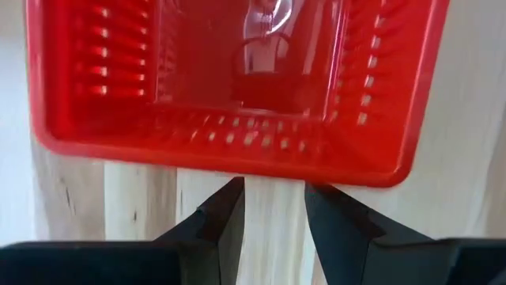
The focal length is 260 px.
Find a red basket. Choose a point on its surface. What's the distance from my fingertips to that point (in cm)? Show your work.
Where the fingertips would meet: pixel (278, 189), depth: about 11.0 cm
Red basket: pixel (266, 87), depth: about 14.1 cm
Ahead = object depth - fingertip depth = 14.1 - 11.0 = 3.1 cm
Right of the fingertips: about -0.4 cm
Down from the fingertips: about -5.1 cm
Distance = sqrt(ahead^2 + right^2 + down^2) = sqrt(3.1^2 + (-0.4)^2 + (-5.1)^2) = 6.0 cm
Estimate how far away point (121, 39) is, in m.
0.11
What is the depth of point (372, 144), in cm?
9.8
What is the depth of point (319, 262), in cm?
16.1
